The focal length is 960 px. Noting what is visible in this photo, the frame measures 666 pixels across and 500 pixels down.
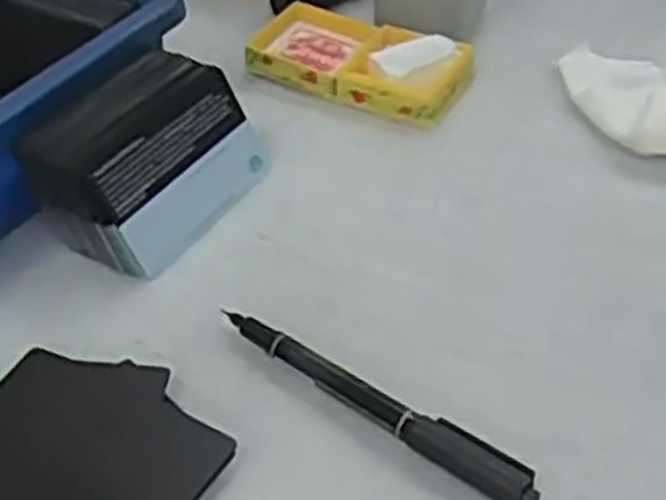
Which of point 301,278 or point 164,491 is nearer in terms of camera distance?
point 164,491

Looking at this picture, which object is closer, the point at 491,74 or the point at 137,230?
the point at 137,230

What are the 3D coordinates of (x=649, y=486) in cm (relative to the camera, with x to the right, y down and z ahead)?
(10.2, 7.6, 31.4)

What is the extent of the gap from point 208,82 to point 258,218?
0.207ft

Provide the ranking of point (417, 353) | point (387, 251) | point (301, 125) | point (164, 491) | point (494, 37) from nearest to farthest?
1. point (164, 491)
2. point (417, 353)
3. point (387, 251)
4. point (301, 125)
5. point (494, 37)

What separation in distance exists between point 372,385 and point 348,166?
5.28 inches

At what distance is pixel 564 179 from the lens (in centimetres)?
42.4

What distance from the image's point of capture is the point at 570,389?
34.6cm

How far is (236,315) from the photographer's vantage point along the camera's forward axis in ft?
1.21

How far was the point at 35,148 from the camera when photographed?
370 mm

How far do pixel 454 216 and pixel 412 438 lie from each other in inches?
4.73

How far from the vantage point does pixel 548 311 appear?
0.37m

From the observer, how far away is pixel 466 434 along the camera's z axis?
1.062 feet

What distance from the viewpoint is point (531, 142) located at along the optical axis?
1.448ft

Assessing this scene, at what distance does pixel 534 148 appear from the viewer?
438 millimetres

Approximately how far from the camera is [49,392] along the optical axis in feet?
1.13

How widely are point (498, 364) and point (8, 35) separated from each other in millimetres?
277

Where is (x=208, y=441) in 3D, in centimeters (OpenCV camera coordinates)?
(-4.1, 6.3, 32.4)

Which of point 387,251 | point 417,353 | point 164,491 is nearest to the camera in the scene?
point 164,491

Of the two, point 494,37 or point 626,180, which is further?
point 494,37

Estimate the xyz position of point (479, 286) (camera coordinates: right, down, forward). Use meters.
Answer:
(0.059, 0.014, 0.384)

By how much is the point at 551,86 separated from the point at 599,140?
0.164 ft

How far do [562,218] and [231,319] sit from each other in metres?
0.15
